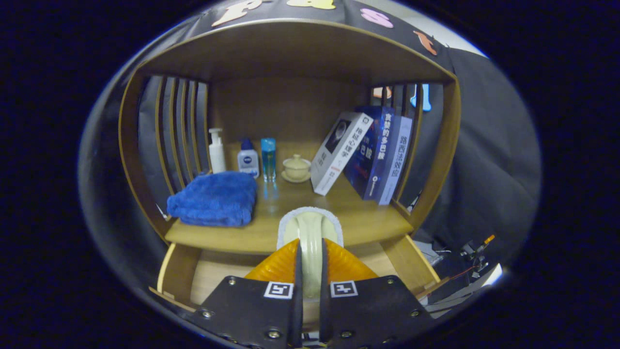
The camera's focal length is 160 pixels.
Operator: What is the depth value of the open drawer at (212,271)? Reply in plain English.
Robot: The range from the camera to the open drawer at (212,271) is 25.9 cm.
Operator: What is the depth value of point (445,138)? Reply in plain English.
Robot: The range from the camera to point (445,138) is 21.0 cm.
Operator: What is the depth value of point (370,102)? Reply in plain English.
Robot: The range from the camera to point (370,102) is 45.6 cm.
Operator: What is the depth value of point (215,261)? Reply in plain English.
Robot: The range from the camera to point (215,261) is 28.8 cm.
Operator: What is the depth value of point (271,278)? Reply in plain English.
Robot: The range from the camera to point (271,278) is 7.7 cm.
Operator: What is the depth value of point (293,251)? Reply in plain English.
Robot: The range from the camera to point (293,251) is 11.8 cm.
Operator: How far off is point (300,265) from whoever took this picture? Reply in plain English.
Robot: Point (300,265) has a depth from the camera of 9.6 cm.
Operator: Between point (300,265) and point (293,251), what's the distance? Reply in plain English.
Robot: A straight line from point (300,265) to point (293,251) would be 2.4 cm long.
